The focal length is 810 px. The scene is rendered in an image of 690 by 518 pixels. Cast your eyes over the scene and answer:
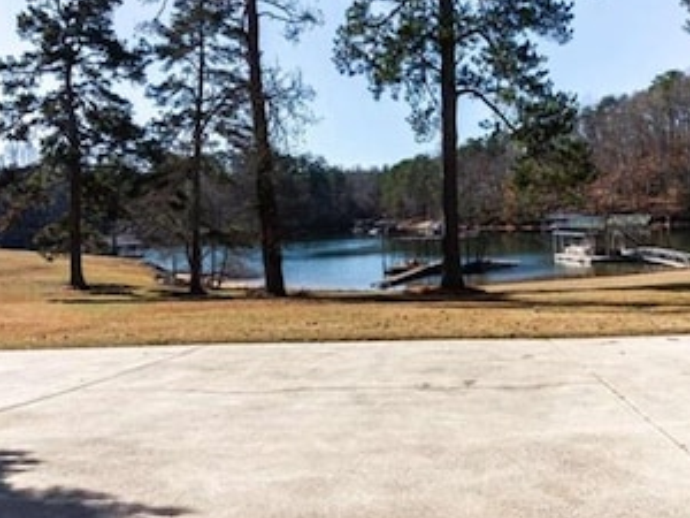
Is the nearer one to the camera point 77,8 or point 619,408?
point 619,408

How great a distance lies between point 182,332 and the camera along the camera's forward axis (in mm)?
11336

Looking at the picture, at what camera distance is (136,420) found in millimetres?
5740

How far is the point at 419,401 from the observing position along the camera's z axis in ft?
19.7

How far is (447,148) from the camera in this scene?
1949 centimetres

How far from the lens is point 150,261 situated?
202 feet

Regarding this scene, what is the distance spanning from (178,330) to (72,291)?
19.6m

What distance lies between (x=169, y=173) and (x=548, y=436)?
2174 cm

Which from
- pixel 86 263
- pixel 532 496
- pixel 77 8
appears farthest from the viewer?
pixel 86 263

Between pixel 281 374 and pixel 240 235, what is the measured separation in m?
21.0

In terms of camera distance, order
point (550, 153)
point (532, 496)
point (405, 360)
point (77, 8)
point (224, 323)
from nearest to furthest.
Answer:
point (532, 496) < point (405, 360) < point (224, 323) < point (550, 153) < point (77, 8)

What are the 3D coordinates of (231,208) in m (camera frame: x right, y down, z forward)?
(-4.31, -1.95, 31.19)

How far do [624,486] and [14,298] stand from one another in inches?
1019

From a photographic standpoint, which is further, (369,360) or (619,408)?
(369,360)

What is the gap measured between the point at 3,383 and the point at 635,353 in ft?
19.7

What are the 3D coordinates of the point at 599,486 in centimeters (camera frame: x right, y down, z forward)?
(123, 110, 386)

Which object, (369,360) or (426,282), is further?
(426,282)

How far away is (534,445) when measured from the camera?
183 inches

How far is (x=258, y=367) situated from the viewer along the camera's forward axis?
7.97m

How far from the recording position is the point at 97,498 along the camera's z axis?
4.01 metres

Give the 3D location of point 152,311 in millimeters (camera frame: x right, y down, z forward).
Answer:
(-3814, 1048, 16460)

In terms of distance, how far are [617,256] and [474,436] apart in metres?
50.7

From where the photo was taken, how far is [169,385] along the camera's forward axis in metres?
7.11
